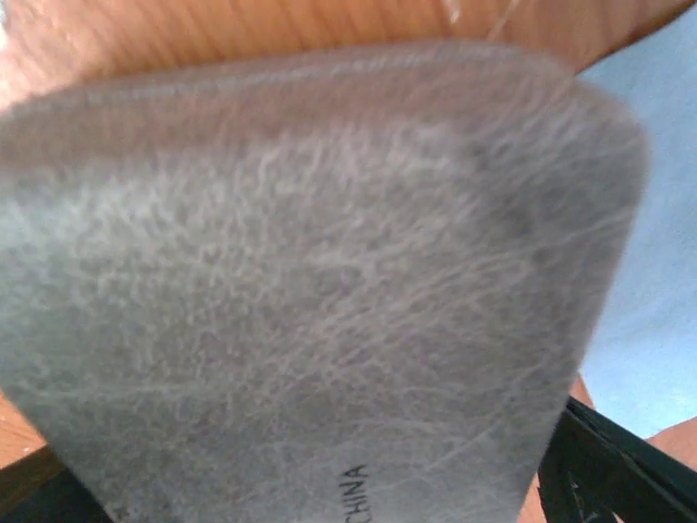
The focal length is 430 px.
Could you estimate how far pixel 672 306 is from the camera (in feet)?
0.354

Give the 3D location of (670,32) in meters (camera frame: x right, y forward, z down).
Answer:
(0.050, 0.066, -0.036)

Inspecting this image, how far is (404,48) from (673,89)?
49 mm

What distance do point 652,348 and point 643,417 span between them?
3.9 cm

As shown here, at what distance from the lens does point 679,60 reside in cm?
6.9

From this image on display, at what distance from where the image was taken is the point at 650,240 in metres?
0.093

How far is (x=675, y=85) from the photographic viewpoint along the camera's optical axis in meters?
0.072

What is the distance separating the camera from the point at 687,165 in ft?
0.270

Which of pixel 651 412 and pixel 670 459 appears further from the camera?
pixel 651 412

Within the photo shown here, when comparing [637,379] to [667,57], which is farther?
[637,379]

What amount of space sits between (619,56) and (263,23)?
0.055 meters

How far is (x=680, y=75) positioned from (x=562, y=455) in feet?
0.237

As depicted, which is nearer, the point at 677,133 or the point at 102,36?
the point at 102,36

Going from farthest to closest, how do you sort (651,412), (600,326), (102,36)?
(651,412), (600,326), (102,36)

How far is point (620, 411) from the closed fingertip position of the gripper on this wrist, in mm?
96

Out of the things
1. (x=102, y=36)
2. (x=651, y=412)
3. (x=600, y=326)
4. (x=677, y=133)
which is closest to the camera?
(x=102, y=36)

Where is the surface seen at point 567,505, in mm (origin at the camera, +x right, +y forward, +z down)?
(43, 82, 48)

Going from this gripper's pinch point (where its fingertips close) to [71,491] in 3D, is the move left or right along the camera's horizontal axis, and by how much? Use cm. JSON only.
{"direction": "left", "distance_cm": 4.3}

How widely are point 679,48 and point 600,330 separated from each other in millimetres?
68

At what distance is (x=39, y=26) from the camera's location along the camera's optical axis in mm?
53

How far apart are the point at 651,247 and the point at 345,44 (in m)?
0.081

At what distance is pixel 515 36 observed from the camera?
0.063m

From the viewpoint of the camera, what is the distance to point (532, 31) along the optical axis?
0.063m

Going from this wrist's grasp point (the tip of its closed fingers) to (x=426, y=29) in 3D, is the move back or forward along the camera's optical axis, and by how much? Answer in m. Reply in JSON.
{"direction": "back", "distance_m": 0.035}

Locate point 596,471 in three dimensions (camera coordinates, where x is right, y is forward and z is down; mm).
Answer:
(43, 73, 37)

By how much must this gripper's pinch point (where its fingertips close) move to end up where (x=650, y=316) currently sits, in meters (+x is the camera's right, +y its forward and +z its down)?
(0.077, 0.013, -0.018)

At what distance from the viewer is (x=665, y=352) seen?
0.120 m
